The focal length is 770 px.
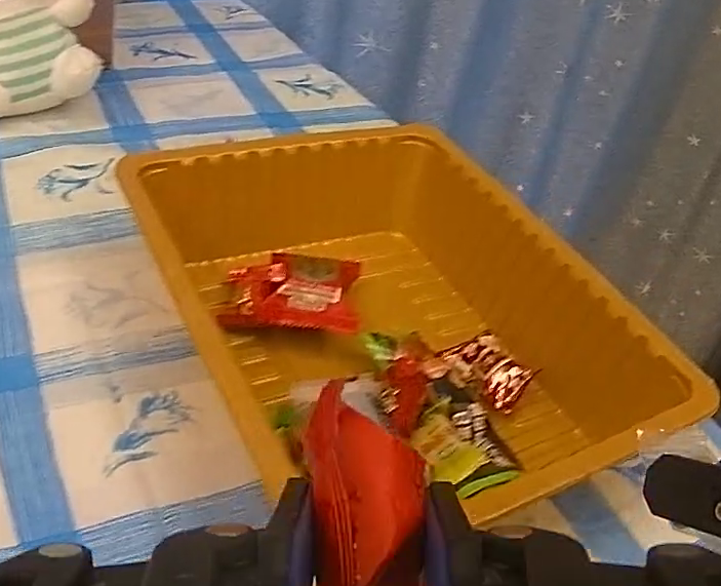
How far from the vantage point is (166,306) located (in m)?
0.418

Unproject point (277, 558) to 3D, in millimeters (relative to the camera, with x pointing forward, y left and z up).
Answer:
(101, 12, -37)

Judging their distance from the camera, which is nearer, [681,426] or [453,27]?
[681,426]

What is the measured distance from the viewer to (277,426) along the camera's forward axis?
0.336 metres

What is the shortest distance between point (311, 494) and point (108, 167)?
429 millimetres

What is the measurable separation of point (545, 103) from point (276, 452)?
2.966 ft

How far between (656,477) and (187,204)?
0.306 metres

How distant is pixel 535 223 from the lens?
0.429 meters

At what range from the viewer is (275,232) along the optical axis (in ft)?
1.530

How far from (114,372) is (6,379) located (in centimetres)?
5.6

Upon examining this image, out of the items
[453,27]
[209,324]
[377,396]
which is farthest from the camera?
[453,27]

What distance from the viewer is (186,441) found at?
0.348 meters

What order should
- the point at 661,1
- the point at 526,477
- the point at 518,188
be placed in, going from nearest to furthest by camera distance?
1. the point at 526,477
2. the point at 661,1
3. the point at 518,188

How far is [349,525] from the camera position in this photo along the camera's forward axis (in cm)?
13.1

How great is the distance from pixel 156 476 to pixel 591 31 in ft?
2.979

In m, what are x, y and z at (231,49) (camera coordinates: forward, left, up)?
(0.719, 0.127, 0.238)

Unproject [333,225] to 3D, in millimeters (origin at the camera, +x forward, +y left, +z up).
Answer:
(486, 17, 43)

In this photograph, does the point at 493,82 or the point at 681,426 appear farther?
the point at 493,82

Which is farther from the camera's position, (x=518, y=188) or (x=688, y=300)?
(x=688, y=300)

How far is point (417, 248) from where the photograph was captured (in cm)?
50.0

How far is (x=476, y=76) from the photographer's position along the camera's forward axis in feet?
3.186

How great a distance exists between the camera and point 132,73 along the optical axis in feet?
2.111

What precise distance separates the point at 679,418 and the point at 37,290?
1.118ft
